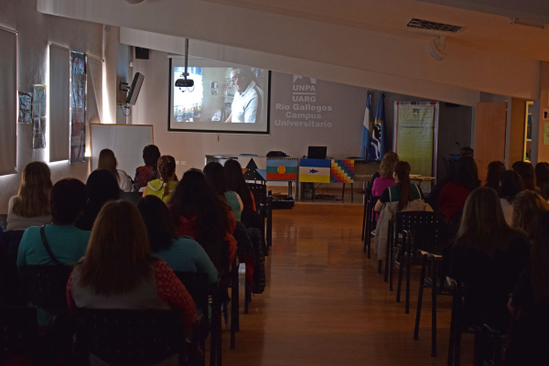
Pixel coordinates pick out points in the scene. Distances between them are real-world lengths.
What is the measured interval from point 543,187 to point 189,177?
344 cm

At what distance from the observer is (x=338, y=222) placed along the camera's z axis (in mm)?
8789

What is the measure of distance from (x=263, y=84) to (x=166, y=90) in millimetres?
2504

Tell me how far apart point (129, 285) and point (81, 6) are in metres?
6.19

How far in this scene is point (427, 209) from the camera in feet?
16.5

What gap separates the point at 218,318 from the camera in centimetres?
290

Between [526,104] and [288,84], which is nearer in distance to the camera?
[526,104]

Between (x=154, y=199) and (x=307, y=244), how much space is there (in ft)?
15.9

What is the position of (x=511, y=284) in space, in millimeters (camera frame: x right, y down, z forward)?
(1224, 521, 2682)

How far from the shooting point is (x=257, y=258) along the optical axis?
3908mm

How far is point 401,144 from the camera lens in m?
12.5

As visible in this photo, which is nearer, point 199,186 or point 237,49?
point 199,186

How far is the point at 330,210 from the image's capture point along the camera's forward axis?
9664mm

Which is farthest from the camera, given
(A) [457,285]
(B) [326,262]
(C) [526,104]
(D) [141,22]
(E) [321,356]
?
(C) [526,104]

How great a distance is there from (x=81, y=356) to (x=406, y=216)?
3.20 meters

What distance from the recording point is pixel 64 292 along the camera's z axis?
7.85ft

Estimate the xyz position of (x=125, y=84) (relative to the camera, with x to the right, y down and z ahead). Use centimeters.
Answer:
(-313, -207, 1095)

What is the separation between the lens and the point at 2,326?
194 centimetres

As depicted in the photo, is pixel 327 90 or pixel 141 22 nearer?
pixel 141 22

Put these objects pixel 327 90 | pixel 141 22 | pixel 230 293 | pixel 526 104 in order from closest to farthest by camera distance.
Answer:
pixel 230 293 < pixel 141 22 < pixel 526 104 < pixel 327 90

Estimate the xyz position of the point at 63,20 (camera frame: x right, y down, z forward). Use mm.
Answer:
(-3074, -2368, 7582)

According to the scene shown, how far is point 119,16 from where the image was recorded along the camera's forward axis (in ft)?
23.6

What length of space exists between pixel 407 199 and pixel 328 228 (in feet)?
10.6
